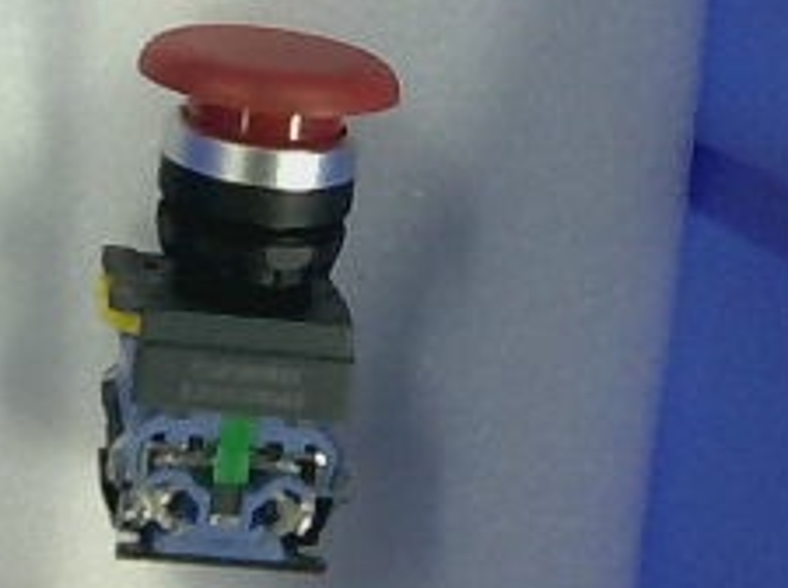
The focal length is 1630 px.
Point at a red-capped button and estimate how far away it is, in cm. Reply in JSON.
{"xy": [271, 85], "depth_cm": 22.3}
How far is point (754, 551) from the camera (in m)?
0.243
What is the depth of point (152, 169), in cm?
26.6
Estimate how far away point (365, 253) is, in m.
0.271
